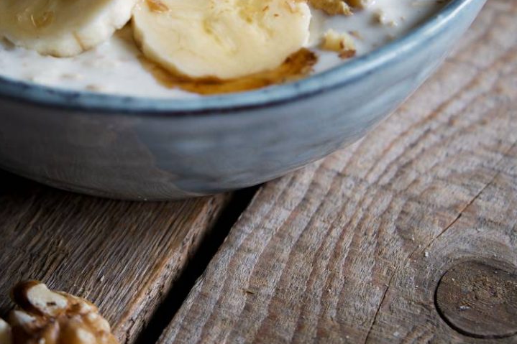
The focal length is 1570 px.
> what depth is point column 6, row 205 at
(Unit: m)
Maybe 0.334 meters.
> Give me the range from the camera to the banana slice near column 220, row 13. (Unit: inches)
The camera is 12.3 inches from the banana slice near column 220, row 13.
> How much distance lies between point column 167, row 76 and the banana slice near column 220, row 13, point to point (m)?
Around 0.018 meters, point to point.
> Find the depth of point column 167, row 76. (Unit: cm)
Point column 167, row 76 sits about 30.4 centimeters away.
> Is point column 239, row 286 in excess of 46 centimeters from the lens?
no
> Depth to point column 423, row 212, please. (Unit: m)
Roughly 0.335 meters from the viewpoint.
